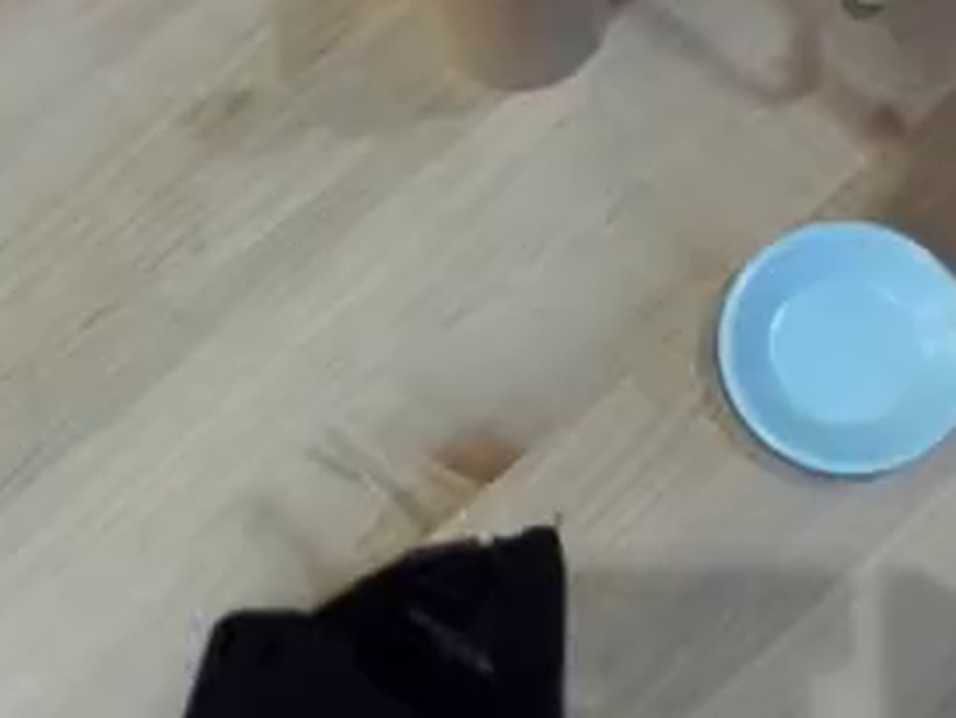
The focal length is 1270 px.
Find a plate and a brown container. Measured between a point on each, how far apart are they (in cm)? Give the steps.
Plate: pixel (845, 320), depth ≈ 39.7 cm
Brown container: pixel (544, 15), depth ≈ 36.7 cm
Offset across the image ≈ 12.6 cm
Depth offset = 39.7 − 36.7 = 3.0 cm
Total distance = √(offset across the image² + depth offset²) = √(12.6² + 3.0²) = 13.0 cm
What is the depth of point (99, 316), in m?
0.394
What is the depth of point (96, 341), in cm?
39.3
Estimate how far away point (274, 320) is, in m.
0.396
